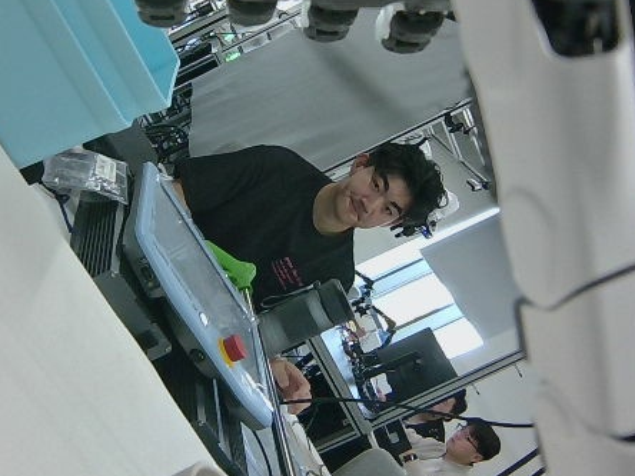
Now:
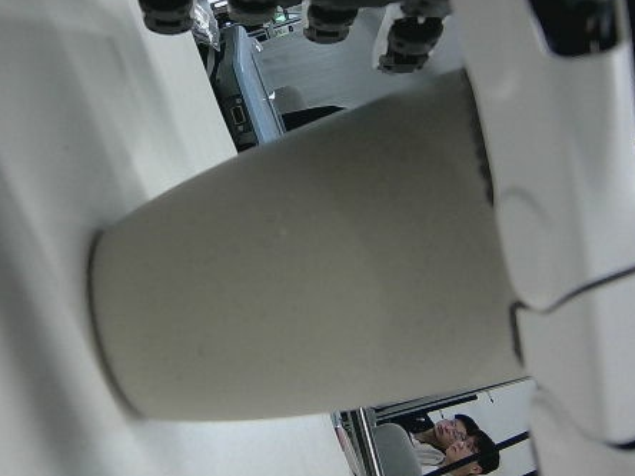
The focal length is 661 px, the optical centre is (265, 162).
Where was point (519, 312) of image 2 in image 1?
on the gripper
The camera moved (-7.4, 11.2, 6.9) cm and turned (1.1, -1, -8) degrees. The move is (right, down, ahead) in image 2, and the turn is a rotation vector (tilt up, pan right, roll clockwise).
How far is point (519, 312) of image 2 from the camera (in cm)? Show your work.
Match in image 1: it moves with the camera, so can't triangulate
Estimated depth ≈ 8.8 cm
